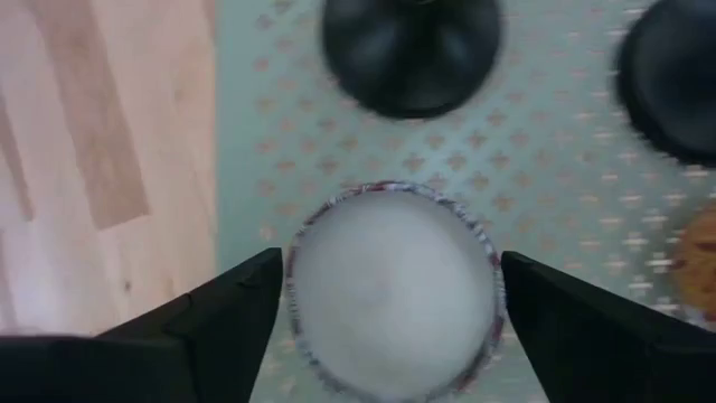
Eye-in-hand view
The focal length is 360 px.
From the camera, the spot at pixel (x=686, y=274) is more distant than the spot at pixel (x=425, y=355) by 3 cm.
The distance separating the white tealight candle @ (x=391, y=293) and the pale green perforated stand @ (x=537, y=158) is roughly 8 cm.
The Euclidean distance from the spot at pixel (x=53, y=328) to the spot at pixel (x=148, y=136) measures 17 cm.
